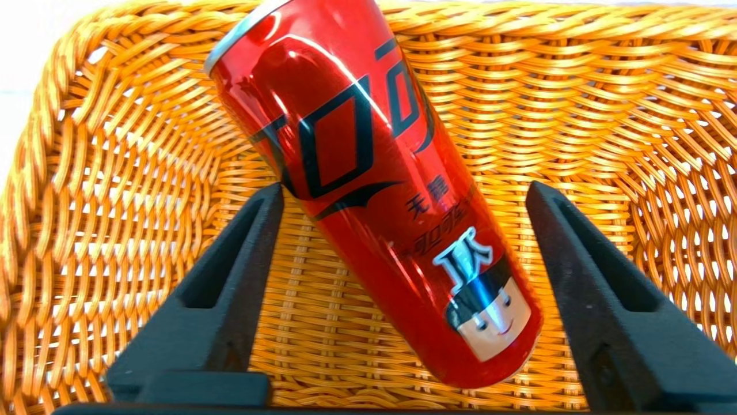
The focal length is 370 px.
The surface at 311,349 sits 18.9 cm from the camera.
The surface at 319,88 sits 10.0 cm from the camera.
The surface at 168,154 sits 19.1 cm from the camera.
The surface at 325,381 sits 18.4 cm from the camera.
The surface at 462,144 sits 19.0 cm from the camera.
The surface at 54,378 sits 14.5 cm from the camera.
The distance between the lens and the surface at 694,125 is 15.6 cm.
